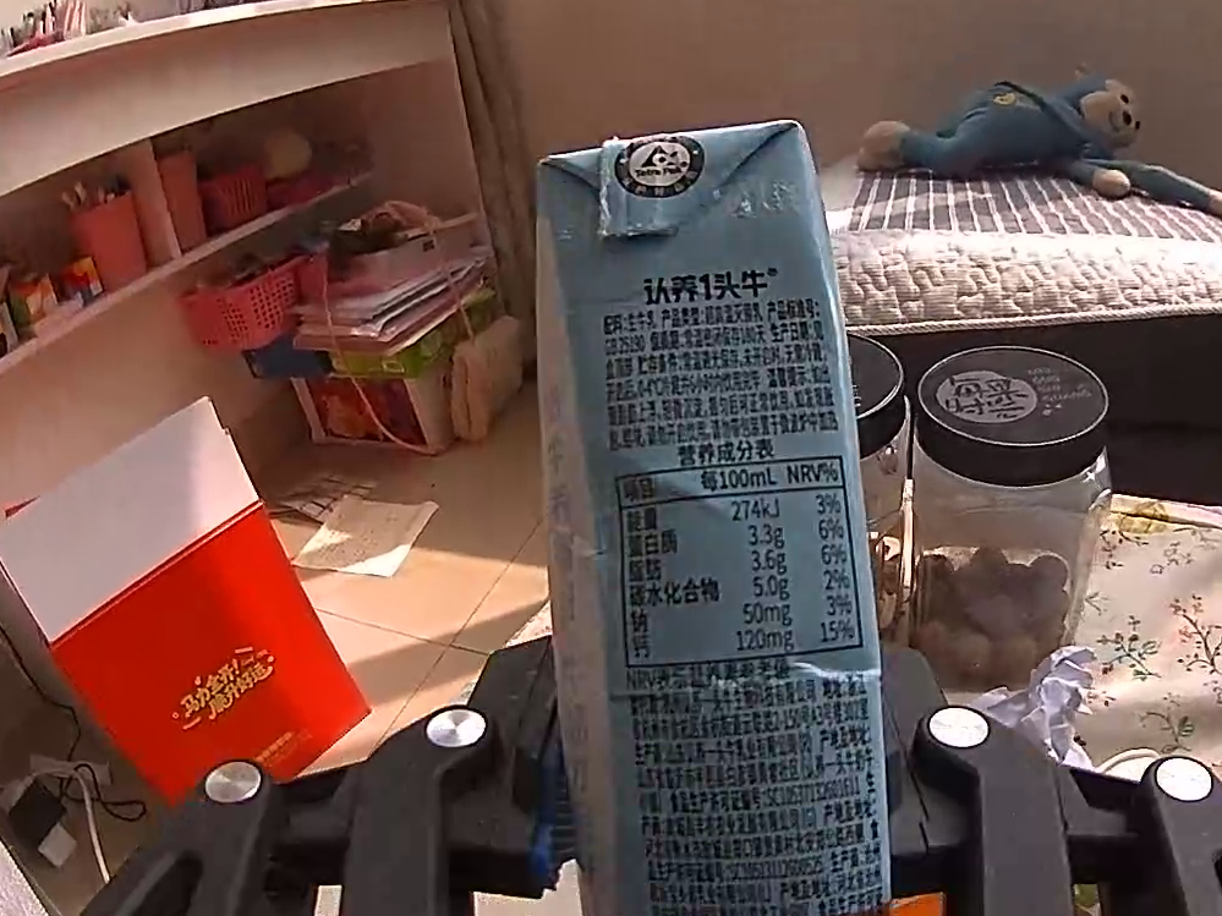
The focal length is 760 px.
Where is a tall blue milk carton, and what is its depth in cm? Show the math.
Position in the image: (706, 517)
Opposite edges: (554, 640), (873, 608)
Apparent size = sqrt((873 - 554)^2 + (640 - 608)^2) = 321 px
Real size ≈ 3.3 cm
Distance from the camera = focal length * real size / apparent size = 760 * 3.3 / 321 = 7.8 cm
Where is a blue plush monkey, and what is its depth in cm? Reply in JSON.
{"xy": [1073, 131], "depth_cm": 77.6}
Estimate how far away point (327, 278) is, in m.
1.043
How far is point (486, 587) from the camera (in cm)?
88.7
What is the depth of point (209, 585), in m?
0.538
